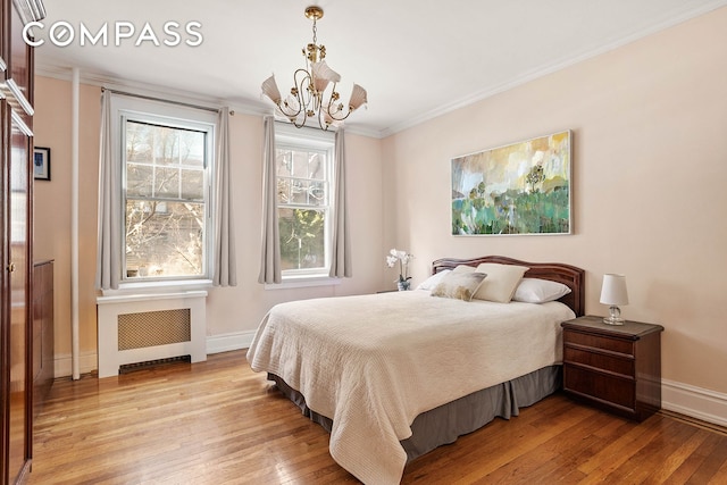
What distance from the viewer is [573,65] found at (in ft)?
10.3

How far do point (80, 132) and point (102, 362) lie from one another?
2072 millimetres

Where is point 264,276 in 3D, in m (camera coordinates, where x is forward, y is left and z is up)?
(4.13, 1.09, -0.37)

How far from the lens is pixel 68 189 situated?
11.0 feet

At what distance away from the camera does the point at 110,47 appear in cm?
293

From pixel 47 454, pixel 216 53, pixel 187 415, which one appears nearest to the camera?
pixel 47 454

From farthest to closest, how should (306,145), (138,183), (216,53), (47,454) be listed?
(306,145) > (138,183) > (216,53) > (47,454)

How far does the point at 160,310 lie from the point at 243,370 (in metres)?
0.99

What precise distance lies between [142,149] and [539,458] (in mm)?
4159

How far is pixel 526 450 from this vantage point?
2117 mm

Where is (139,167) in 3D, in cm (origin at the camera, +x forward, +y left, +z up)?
(374, 223, 74)

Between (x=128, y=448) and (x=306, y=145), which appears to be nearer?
(x=128, y=448)

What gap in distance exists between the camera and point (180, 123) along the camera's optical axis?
12.7 ft

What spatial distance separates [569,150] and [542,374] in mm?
1801

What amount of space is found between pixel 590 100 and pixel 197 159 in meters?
3.75

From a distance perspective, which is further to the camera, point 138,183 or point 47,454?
point 138,183

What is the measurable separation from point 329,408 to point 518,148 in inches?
110

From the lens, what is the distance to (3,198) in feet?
4.61

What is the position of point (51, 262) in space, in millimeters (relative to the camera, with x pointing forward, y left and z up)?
(3113, 2575, -169)

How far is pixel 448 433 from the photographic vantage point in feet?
7.14

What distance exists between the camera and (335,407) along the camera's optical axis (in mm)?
2033

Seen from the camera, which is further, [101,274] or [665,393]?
[101,274]

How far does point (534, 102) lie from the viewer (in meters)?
3.42
